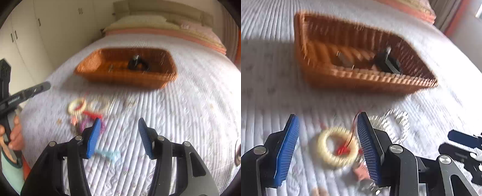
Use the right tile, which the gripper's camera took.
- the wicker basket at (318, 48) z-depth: 0.310 meters
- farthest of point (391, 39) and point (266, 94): Point (391, 39)
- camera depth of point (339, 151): 0.201 meters
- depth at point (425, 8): 1.342 meters
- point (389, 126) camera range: 0.271 meters
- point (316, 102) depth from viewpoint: 0.240 meters
